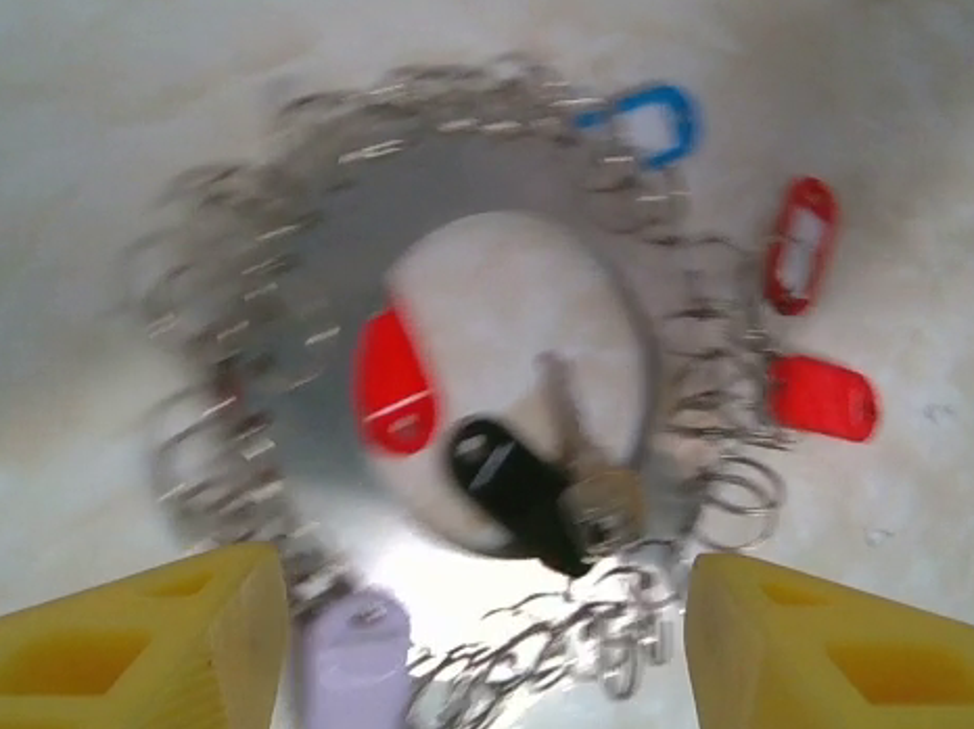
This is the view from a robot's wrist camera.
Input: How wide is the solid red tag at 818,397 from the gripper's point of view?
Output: 0.021m
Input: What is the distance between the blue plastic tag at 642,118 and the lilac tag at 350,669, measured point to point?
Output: 0.166m
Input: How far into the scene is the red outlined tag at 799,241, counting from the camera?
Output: 0.261m
